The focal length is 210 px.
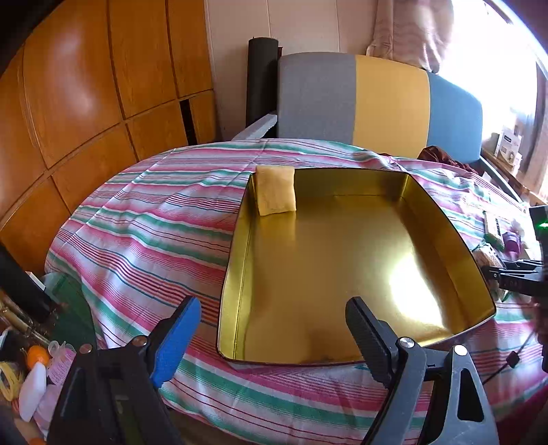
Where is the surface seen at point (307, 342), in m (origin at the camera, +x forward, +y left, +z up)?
(0.179, -0.033, -0.096)

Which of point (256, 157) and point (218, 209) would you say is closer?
point (218, 209)

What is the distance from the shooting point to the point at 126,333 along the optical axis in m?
0.184

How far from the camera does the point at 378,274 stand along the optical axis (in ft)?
0.741

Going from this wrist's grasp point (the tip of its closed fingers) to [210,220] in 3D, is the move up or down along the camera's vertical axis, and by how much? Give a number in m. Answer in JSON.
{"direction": "up", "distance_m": 0.066}

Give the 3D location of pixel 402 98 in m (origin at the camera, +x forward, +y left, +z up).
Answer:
(0.660, -0.593, 0.645)

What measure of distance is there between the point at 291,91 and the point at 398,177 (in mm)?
807

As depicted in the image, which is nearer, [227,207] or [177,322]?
[177,322]

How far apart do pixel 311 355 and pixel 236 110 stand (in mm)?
1424

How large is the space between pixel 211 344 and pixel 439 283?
0.906 feet

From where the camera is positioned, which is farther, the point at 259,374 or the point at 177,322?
the point at 259,374

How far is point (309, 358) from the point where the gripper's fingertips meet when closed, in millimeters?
89

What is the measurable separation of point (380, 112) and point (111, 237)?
3.518ft

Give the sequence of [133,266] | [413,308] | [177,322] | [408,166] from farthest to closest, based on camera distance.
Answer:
[408,166], [133,266], [413,308], [177,322]

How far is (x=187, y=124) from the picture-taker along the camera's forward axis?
3.202 ft

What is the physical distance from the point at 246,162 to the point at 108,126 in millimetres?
606

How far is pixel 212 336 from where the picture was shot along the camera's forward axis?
0.188 meters

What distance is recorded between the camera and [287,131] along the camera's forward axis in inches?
37.02

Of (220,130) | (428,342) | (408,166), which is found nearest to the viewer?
(428,342)

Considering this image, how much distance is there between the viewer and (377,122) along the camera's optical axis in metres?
0.769

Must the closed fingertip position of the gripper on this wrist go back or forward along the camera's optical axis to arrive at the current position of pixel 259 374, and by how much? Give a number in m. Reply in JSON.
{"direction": "forward", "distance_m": 0.028}

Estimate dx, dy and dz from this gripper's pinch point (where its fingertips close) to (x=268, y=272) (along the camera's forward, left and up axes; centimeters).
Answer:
(11.0, 0.5, -0.4)

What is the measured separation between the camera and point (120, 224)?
339 millimetres

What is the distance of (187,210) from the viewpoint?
0.346m

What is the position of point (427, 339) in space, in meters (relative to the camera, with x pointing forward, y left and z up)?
(0.158, -0.163, -0.105)

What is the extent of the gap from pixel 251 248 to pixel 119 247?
22.8 centimetres

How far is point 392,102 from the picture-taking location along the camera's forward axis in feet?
2.266
